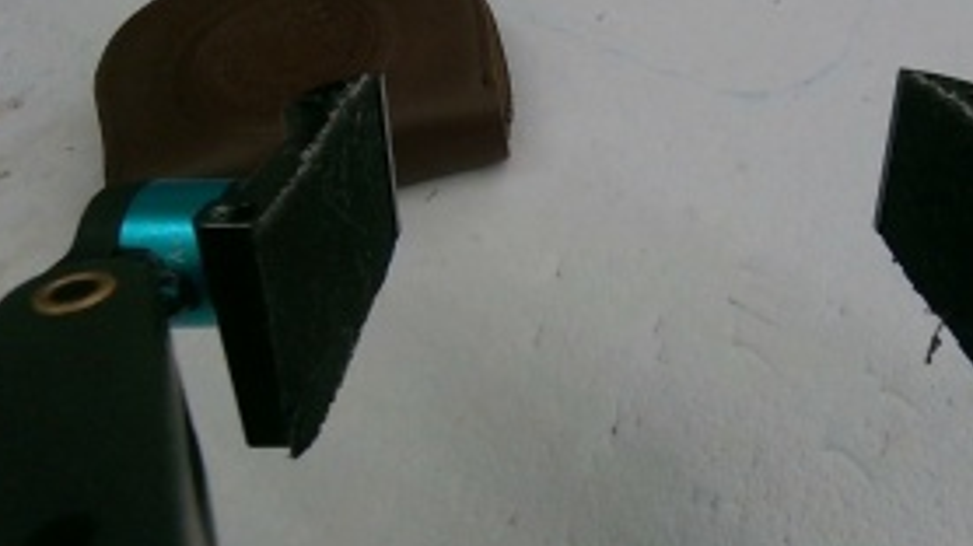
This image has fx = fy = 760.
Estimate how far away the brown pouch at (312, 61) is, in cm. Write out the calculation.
True span ≈ 10.7 cm
Edge pixels: (103, 61), (502, 61)
Span in the image = 502 - 103 = 399 px
Distance = focal length · true span / span in the image = 760 · 10.7 / 399 = 20.4 cm
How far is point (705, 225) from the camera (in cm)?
19.7
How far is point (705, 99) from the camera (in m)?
0.227
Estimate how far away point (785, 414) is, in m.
0.164
